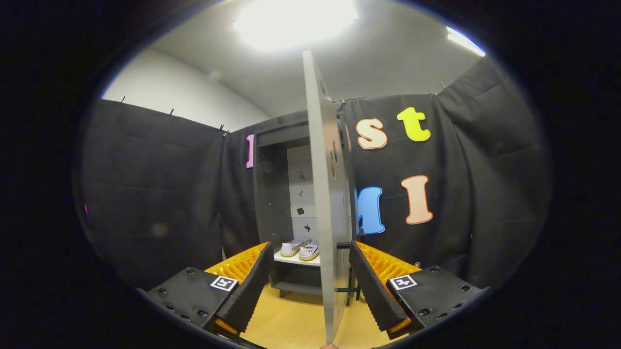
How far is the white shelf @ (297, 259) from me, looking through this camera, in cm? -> approximately 56.0 cm
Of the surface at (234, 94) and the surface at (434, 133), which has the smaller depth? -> the surface at (434, 133)
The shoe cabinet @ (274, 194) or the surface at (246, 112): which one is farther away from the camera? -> the surface at (246, 112)
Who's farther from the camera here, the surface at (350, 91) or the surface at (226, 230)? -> the surface at (350, 91)
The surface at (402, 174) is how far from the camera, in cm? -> approximately 79.2 cm
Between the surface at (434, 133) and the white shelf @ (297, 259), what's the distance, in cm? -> approximately 106.4 cm
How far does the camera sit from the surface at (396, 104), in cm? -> approximately 83.3 cm
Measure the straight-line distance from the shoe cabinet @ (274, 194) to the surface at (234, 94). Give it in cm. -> approximately 240.2 cm
